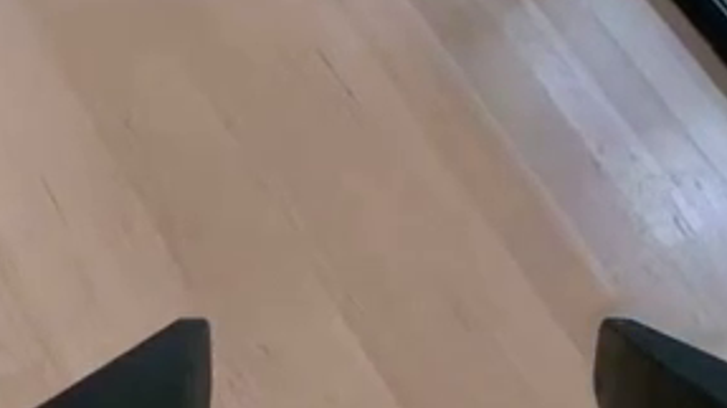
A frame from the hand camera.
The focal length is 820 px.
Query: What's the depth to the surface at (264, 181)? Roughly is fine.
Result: 304 mm.
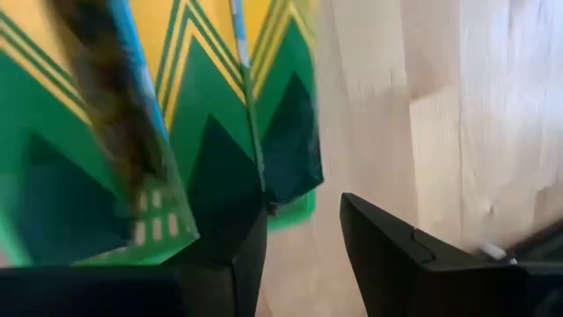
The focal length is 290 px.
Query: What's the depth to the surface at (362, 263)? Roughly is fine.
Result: 86 mm.
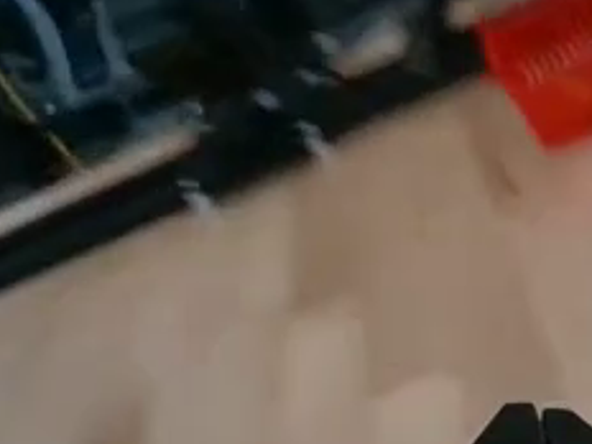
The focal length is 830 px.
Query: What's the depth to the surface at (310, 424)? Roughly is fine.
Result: 425 mm.
